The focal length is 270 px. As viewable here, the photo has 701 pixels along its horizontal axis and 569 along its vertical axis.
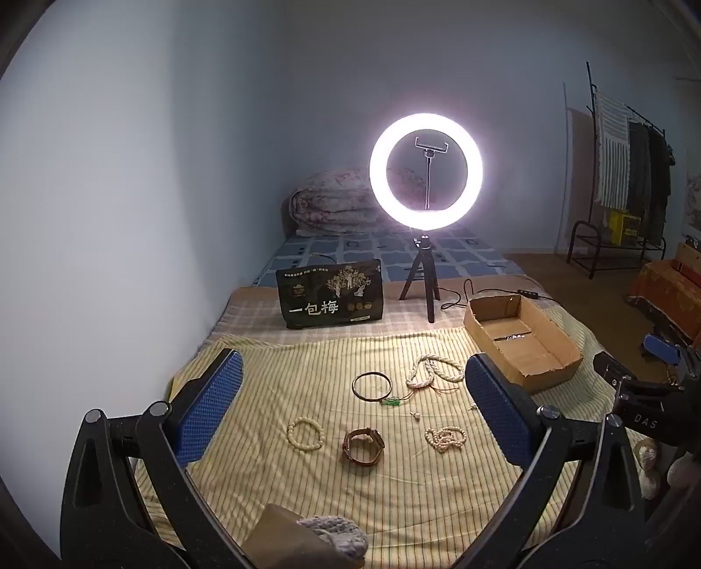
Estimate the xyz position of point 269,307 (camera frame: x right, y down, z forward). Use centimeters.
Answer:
(-21.9, 8.4, 71.1)

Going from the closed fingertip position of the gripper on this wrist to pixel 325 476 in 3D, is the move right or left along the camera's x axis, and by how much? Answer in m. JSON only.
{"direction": "left", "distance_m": 0.034}

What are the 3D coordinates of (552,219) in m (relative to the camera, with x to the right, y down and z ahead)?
(1.723, -0.487, 1.798)

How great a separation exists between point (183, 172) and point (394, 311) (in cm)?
60.9

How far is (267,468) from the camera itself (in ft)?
0.967

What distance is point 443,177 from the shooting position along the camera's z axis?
1.800 ft

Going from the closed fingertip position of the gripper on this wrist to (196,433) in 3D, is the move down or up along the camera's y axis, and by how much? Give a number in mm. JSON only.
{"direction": "down", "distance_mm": 18}

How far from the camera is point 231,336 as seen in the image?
56.5cm

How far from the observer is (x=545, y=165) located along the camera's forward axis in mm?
1612

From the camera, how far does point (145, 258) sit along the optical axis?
1.258 feet

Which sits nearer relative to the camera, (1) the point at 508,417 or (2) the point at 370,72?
(1) the point at 508,417

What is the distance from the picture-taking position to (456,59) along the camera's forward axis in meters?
1.326

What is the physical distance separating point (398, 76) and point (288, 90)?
72.8cm

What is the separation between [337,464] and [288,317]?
1.182ft

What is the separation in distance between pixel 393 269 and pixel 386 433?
0.663 meters

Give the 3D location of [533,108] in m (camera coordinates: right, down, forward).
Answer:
(1.413, -1.294, 1.419)

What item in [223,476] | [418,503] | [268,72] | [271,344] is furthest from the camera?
[268,72]

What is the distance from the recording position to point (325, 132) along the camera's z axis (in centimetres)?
158.3

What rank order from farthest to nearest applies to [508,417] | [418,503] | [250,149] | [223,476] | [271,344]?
1. [250,149]
2. [271,344]
3. [223,476]
4. [418,503]
5. [508,417]

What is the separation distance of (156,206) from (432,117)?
1.874ft

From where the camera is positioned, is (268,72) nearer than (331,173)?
Yes

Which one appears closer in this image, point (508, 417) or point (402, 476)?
point (508, 417)

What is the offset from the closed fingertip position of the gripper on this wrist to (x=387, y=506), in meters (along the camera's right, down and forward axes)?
(0.047, 0.254, 0.114)

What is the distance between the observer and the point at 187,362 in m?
0.493

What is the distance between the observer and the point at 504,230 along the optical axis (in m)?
1.872

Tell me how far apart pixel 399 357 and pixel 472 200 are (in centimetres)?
38.4

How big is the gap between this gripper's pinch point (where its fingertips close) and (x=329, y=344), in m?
0.444
